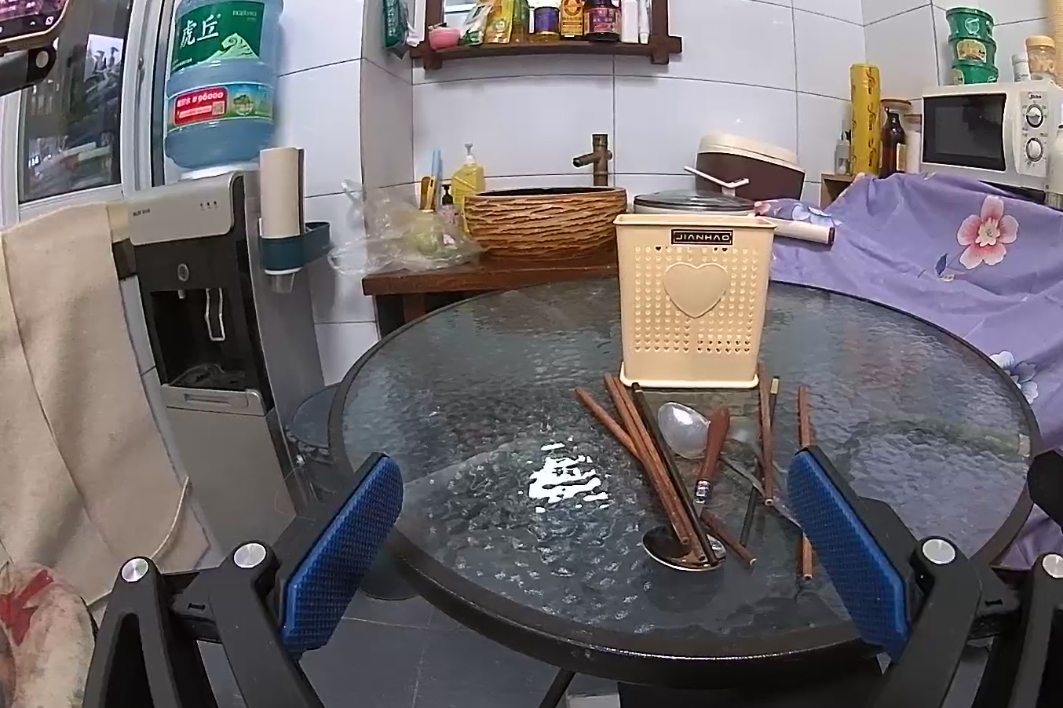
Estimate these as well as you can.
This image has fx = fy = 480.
Is the cream perforated utensil holder at <692, 304>'s width bigger than 7 in? True or false? false
Estimate the camera's range to the woven basin at <546, 223>. about 38.4 in
